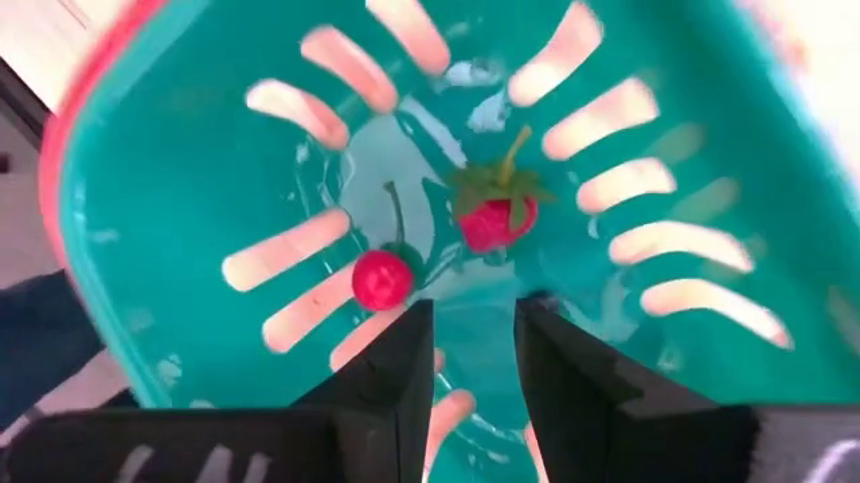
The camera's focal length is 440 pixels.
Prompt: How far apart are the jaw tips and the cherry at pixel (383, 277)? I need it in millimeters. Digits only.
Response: 83

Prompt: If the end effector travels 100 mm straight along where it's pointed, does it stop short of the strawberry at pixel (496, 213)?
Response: No

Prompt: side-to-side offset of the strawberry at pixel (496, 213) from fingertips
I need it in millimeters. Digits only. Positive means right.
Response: 11

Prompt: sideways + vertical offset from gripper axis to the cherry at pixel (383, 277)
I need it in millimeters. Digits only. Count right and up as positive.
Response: -34, -23

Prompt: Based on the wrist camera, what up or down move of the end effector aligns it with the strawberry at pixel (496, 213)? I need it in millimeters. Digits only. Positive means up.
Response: 9

